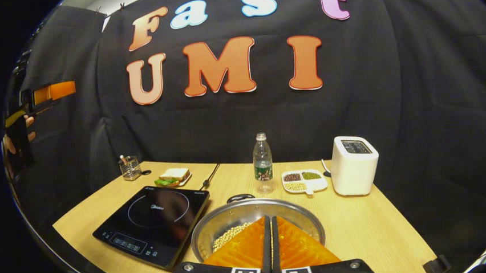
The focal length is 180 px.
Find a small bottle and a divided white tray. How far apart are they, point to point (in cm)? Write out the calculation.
Small bottle: pixel (260, 153), depth ~ 55.3 cm
Divided white tray: pixel (316, 184), depth ~ 59.4 cm
Offset in the image plane ~ 22.9 cm
Depth offset = 59.4 - 55.3 = 4.1 cm
Total distance = sqrt(offset in the image plane**2 + depth offset**2) = sqrt(22.9**2 + 4.1**2) = 23.3 cm
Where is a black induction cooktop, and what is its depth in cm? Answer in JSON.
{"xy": [146, 229], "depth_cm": 30.9}
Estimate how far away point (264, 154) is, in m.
0.555
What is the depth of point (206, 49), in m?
0.778
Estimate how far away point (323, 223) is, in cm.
41.1
